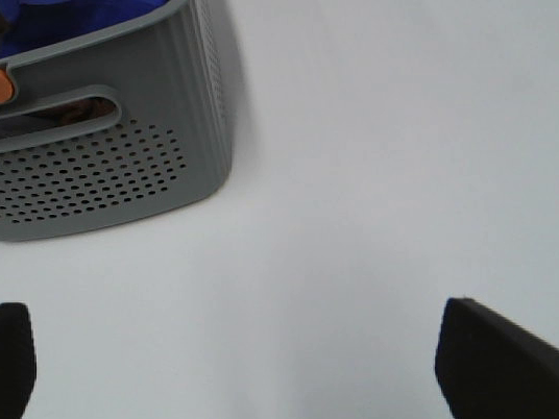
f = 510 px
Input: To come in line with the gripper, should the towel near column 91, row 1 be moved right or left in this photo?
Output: Right.
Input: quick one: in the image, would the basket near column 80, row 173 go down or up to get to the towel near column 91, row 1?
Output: Up.
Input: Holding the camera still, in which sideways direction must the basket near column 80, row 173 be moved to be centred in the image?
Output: Right.
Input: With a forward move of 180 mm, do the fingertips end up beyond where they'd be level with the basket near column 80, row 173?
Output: Nope.
